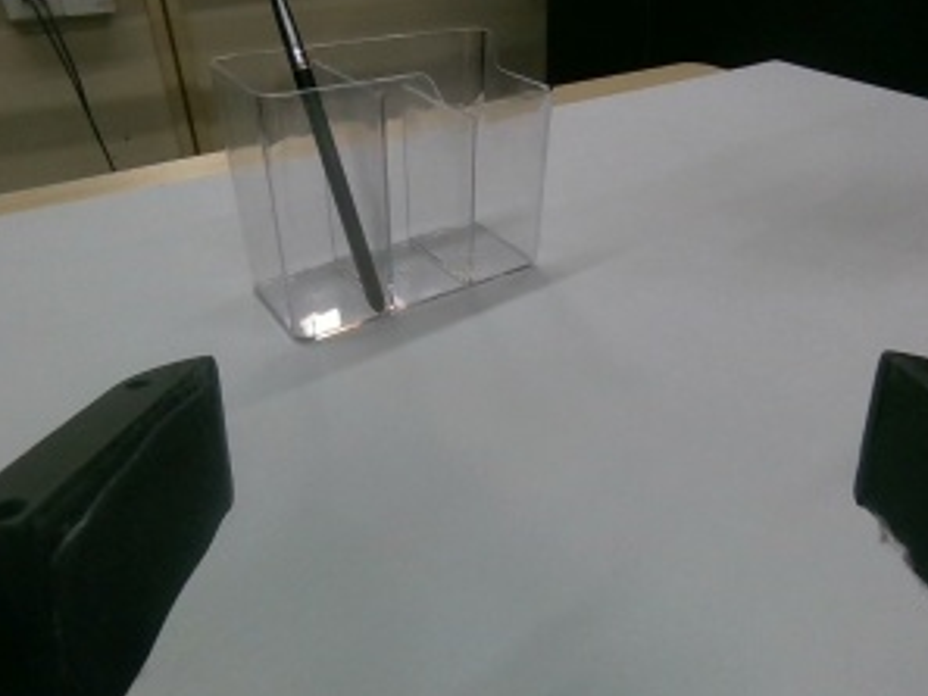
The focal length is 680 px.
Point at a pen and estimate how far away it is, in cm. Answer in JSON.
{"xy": [301, 70], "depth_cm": 26.6}
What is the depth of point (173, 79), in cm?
134.8
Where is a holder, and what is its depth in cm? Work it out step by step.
Position in the image: (439, 120)
Edge pixels: (239, 203), (544, 150)
Span in the image = √((544 - 239)² + (203 - 150)²) = 310 px
Real span ≈ 13.0 cm
Distance from the camera = focal length · real span / span in the image = 680 · 13.0 / 310 = 28.5 cm
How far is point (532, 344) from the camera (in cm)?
28.2
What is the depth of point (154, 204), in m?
0.383
